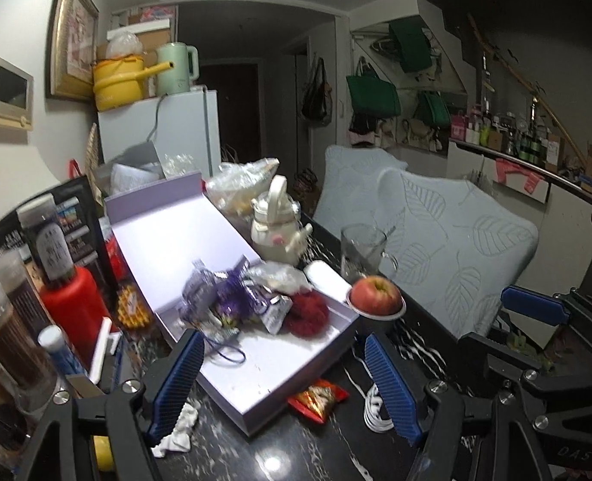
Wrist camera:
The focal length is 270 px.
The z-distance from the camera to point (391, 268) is 0.64 m.
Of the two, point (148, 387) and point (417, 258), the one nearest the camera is point (148, 387).
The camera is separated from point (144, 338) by 0.37 m.
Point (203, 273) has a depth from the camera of 0.36 m.
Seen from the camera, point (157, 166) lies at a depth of 0.58 m.
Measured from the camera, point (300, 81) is 2.75 m away.
